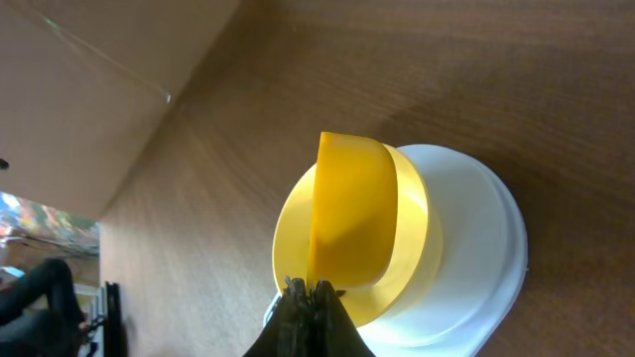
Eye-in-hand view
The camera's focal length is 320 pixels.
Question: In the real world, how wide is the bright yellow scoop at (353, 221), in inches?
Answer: 1.1 in wide.

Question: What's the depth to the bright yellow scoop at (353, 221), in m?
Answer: Depth: 0.107 m.

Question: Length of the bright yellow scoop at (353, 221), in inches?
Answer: Probably 2.2 in.

